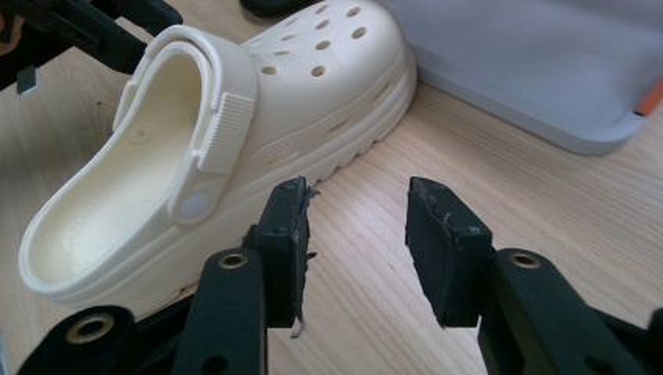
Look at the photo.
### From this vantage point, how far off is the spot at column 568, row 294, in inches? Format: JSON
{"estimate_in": 2.4}

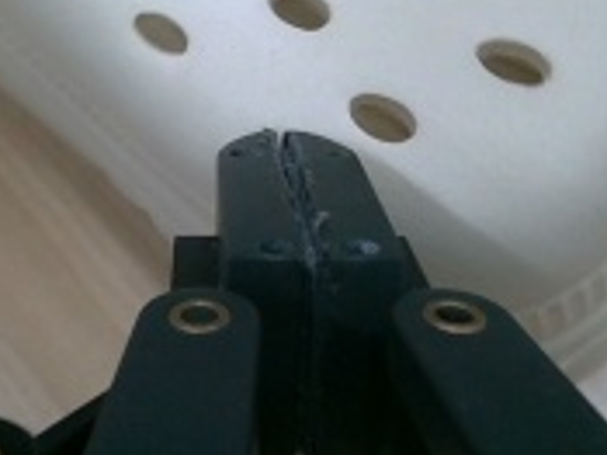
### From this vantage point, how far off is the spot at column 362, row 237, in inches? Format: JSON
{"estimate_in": 3.2}

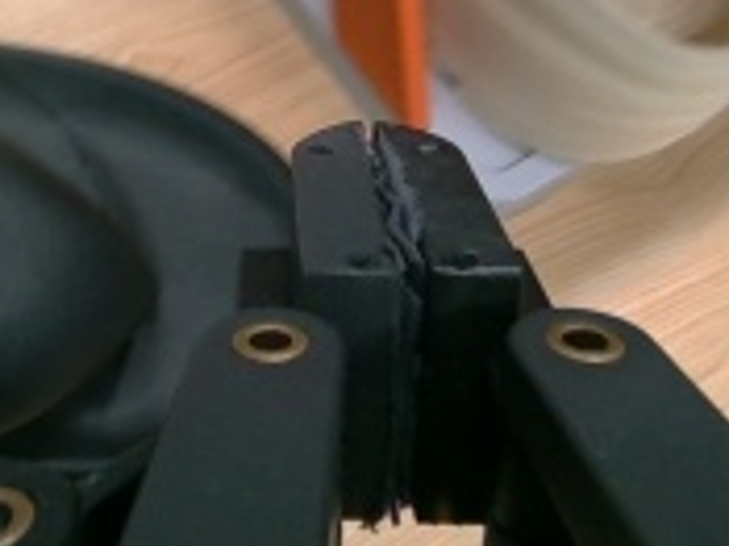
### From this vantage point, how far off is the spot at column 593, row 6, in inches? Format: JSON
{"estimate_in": 8.9}

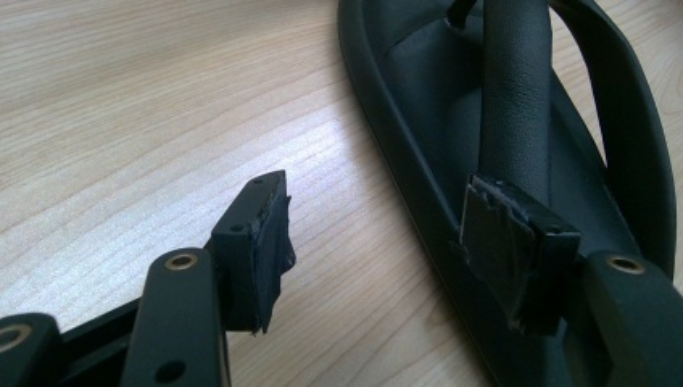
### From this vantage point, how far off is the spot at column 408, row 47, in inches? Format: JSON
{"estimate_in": 7.1}

